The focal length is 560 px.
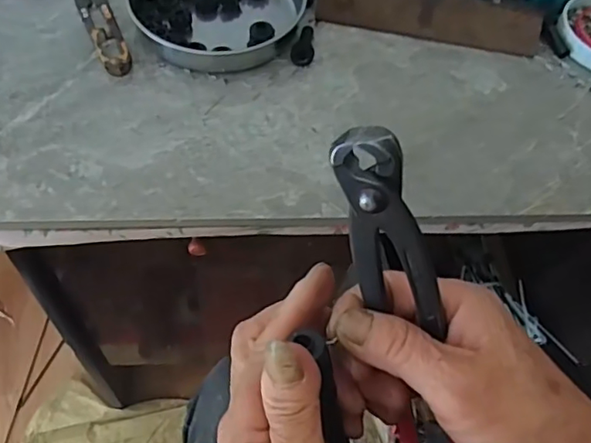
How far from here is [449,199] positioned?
0.390 meters

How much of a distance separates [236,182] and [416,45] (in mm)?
209

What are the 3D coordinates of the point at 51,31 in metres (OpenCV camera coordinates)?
(-0.198, -0.154, 0.439)

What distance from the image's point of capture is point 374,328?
0.245 m

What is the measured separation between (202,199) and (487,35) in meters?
0.282

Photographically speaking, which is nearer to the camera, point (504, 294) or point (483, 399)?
point (483, 399)

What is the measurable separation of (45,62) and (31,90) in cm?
3.1

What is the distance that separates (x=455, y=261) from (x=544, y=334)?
234 mm

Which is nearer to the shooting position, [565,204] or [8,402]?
[565,204]

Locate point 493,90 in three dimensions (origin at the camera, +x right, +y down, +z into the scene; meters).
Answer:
(0.156, -0.104, 0.453)

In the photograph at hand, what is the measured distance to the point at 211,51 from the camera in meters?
0.428

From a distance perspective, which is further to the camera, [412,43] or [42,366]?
[42,366]

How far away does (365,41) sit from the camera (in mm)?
472

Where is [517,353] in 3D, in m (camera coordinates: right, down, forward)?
(0.088, 0.053, 0.231)

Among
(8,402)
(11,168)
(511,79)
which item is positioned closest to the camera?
(11,168)

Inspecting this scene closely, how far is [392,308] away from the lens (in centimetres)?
26.3

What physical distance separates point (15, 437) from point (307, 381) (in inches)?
38.37

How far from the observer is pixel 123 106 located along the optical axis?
15.94 inches

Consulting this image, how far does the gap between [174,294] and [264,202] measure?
0.712 meters

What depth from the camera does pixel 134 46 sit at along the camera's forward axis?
0.438 m

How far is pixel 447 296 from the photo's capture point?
0.818 ft

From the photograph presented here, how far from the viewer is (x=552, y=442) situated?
8.56 inches

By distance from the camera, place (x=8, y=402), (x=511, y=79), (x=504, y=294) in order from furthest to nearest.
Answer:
(x=504, y=294), (x=8, y=402), (x=511, y=79)
